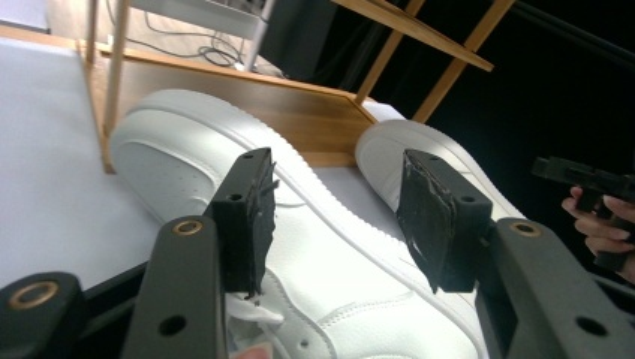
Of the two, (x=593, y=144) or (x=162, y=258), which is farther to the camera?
(x=593, y=144)

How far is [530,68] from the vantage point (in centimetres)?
116.2

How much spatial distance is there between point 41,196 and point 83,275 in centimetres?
7.1

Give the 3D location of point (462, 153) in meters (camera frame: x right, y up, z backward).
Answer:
(0.170, 0.030, -0.375)

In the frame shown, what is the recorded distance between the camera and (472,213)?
0.252ft

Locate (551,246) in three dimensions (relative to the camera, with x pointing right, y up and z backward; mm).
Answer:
(48, -14, -65)

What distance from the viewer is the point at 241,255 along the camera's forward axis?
0.262 ft

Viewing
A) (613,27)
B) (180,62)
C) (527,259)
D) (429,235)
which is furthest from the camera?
(613,27)

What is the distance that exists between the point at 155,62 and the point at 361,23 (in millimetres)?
1655

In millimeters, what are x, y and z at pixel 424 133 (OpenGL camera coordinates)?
(129, 53, -384)

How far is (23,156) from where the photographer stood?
235mm

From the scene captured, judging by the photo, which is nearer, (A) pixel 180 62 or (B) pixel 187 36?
(A) pixel 180 62

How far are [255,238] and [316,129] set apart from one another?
1.370 ft

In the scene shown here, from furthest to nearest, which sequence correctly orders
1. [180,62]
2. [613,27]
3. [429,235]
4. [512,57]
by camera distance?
[512,57] → [613,27] → [180,62] → [429,235]

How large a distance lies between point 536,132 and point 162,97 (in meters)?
1.291

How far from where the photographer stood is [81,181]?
243 millimetres

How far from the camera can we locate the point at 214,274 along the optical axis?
0.199ft

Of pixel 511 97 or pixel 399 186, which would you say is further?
pixel 511 97

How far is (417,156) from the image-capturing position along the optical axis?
10.4cm

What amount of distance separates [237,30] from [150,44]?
52.9cm

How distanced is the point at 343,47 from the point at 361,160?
1.736m

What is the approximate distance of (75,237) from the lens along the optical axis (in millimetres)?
210

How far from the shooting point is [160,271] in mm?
61
